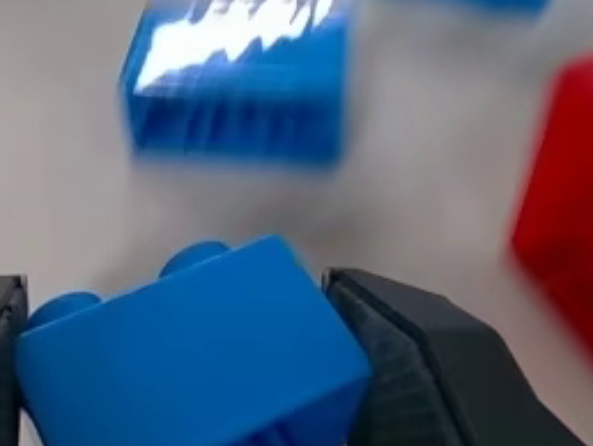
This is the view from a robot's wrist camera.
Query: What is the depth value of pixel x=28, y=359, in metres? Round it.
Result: Approximately 0.08 metres.
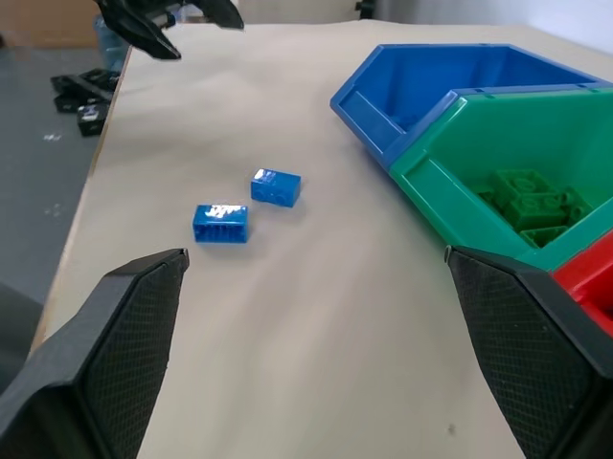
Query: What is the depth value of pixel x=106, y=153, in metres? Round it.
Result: Approximately 0.30 metres.
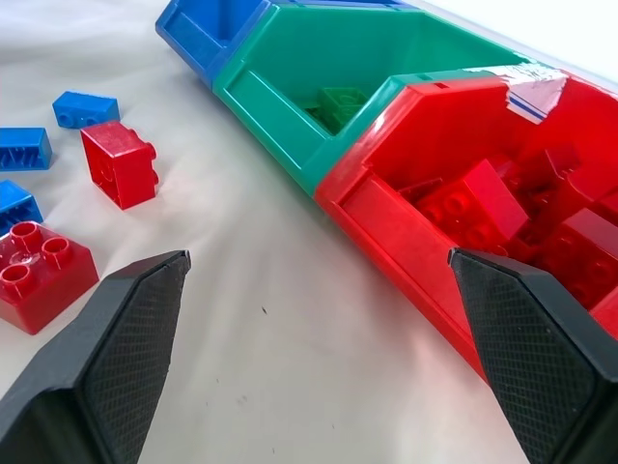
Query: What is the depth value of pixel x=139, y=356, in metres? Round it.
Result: Approximately 0.07 metres.
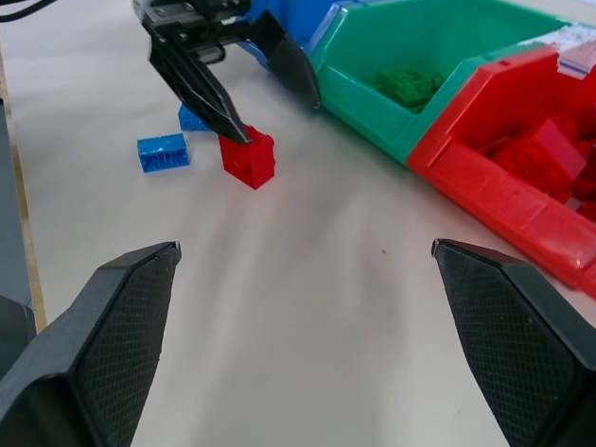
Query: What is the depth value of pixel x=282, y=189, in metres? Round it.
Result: Approximately 0.24 metres.
